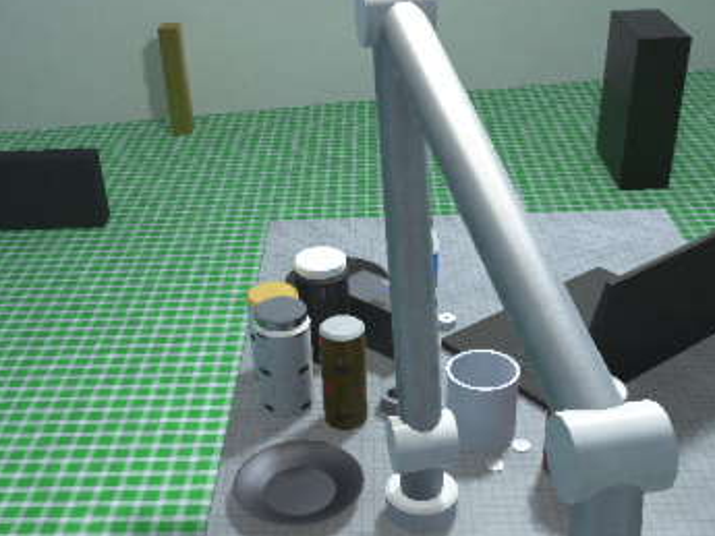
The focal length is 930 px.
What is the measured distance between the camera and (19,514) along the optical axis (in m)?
1.965

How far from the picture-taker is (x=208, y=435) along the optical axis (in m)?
2.195

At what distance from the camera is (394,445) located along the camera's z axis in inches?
35.71

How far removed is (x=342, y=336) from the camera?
104.2 cm

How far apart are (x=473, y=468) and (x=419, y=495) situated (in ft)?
0.394

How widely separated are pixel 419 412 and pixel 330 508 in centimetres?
15.9

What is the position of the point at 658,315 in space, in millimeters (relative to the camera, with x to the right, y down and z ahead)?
(354, 57, 1109)

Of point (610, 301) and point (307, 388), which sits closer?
point (610, 301)

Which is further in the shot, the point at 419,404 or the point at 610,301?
the point at 610,301

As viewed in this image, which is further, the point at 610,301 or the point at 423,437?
the point at 610,301

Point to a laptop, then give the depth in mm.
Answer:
(647, 303), 1069 mm

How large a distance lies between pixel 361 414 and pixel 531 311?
1.662 ft

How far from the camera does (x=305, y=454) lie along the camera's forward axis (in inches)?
41.28

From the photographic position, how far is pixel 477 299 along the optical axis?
137.7 centimetres

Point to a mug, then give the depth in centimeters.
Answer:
(483, 408), 103.5 centimeters

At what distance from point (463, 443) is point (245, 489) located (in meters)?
0.257

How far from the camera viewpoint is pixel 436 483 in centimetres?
93.3

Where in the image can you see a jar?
[284,356]

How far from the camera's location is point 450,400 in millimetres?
1059

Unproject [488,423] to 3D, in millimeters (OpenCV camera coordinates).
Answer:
(147, 175, 1044)
